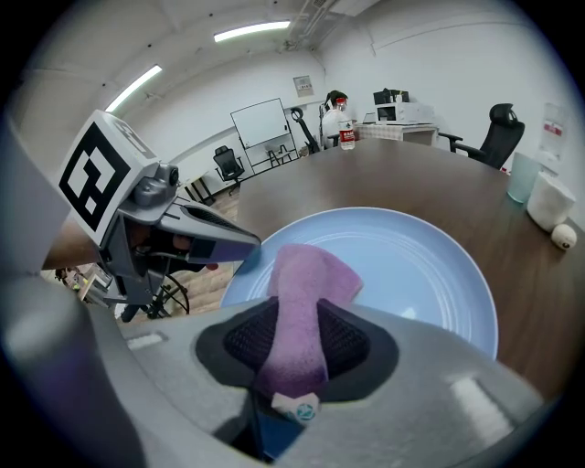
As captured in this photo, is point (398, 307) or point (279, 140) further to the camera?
point (279, 140)

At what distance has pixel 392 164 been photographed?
335 mm

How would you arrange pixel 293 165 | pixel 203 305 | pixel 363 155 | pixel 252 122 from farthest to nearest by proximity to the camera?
pixel 252 122 → pixel 203 305 → pixel 293 165 → pixel 363 155

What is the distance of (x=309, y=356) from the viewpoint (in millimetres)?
75

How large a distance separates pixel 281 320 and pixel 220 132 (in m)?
4.17

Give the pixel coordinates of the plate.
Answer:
[421, 274]

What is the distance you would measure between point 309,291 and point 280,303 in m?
0.03

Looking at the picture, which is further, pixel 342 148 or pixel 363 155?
pixel 342 148

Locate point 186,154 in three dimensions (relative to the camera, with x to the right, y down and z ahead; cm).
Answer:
(-280.7, -197.9, 279.1)

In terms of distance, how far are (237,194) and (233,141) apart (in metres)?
1.42

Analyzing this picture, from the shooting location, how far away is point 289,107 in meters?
2.91

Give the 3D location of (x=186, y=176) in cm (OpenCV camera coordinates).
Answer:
(-292.5, -146.6, 305.4)

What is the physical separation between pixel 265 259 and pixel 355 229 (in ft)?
0.40

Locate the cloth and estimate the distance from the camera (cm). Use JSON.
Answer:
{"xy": [306, 274], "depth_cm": 11.0}

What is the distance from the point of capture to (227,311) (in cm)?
6.9

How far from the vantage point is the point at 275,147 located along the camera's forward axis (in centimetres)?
312.3

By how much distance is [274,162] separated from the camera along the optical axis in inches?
128.72

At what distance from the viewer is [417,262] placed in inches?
4.69

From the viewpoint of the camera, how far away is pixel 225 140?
292.9cm
